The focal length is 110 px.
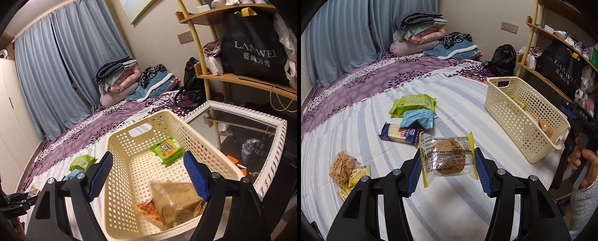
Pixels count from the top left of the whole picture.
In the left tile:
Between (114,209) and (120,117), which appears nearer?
(114,209)

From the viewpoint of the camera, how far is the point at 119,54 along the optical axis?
5.094 feet

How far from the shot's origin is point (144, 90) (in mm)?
1207

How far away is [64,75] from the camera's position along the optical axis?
114.8 centimetres

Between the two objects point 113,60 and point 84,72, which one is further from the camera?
point 84,72

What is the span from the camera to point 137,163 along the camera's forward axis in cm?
32.8

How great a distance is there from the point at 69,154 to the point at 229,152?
101.3 centimetres

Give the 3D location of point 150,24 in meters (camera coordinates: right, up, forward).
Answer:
(0.022, 1.081, 0.921)

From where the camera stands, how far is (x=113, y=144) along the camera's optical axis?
0.311m

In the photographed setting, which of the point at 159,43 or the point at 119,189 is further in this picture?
the point at 159,43

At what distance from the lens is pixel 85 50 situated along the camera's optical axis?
127.7 cm

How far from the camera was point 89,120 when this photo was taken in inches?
51.51

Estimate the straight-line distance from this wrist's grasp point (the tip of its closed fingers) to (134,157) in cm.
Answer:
23.9

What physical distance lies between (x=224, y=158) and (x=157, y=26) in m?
1.279

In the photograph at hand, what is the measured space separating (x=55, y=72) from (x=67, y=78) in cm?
25.0

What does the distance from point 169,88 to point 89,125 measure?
3.087ft

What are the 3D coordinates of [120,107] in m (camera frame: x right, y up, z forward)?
(-0.317, 0.171, 1.266)

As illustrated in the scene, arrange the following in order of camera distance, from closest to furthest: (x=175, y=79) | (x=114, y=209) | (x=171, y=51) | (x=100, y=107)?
(x=114, y=209) < (x=171, y=51) < (x=175, y=79) < (x=100, y=107)

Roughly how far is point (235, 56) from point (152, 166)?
529 millimetres

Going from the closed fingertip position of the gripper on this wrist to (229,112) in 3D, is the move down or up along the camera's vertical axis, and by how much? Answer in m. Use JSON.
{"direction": "up", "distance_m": 0.076}

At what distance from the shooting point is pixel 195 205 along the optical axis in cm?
13.0

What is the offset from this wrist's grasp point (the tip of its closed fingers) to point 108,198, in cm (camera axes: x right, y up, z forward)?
(-6.6, -8.8, 2.0)

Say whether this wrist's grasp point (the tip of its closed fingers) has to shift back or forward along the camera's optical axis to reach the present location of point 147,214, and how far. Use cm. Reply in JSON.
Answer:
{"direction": "forward", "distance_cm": 2.9}

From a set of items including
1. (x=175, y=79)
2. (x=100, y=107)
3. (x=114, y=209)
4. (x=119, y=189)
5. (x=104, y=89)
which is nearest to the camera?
(x=114, y=209)

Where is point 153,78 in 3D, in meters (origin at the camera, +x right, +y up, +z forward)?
(0.052, 0.478, 1.183)

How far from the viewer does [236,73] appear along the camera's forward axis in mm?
375

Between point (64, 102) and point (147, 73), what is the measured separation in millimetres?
1217
